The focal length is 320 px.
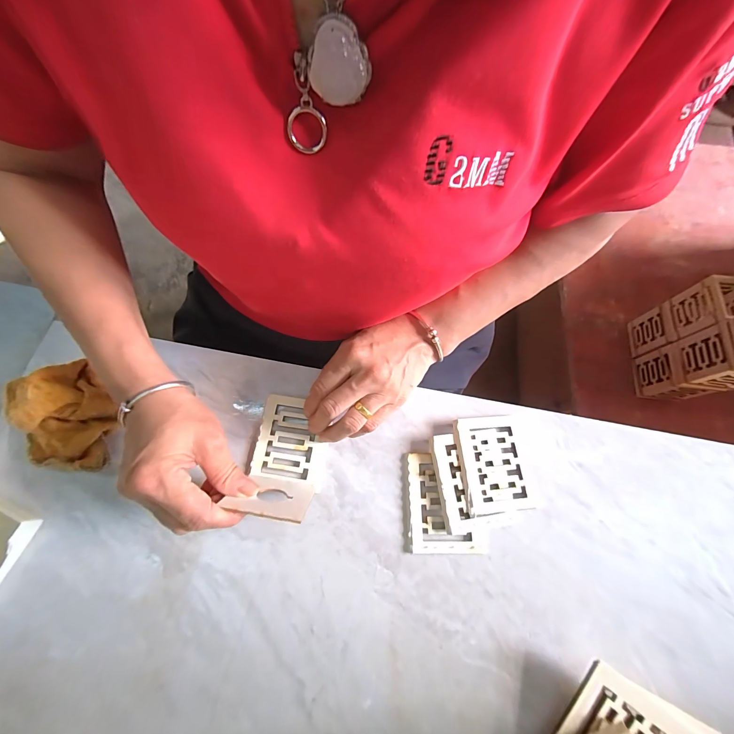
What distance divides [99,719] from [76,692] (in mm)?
27

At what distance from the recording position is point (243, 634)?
0.836 feet

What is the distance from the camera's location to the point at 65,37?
14.3cm

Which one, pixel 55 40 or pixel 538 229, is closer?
pixel 55 40

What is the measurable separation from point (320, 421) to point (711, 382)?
0.56 m

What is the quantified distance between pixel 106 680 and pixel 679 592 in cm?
45.5

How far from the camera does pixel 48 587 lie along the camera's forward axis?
263 mm

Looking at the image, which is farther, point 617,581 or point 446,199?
point 617,581

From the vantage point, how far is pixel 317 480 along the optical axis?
29.1 centimetres

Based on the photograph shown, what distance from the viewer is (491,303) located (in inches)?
11.14

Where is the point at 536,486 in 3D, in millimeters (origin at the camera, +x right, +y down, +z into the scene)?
(151, 106, 288)

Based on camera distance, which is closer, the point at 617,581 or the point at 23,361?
the point at 617,581

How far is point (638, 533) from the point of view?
28.0cm

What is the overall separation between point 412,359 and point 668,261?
0.71 meters

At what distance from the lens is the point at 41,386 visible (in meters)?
0.26

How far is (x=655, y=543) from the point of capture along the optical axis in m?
0.28

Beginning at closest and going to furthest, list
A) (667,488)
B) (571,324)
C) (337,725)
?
(337,725), (667,488), (571,324)

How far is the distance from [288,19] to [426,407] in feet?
0.91

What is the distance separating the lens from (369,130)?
0.16m

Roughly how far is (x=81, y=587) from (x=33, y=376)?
176 mm

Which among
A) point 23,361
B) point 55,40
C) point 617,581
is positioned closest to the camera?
point 55,40

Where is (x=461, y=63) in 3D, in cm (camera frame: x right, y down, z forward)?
(4.0, -12.8, 13.7)

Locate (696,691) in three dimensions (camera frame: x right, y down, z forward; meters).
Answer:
(0.246, 0.242, 0.242)
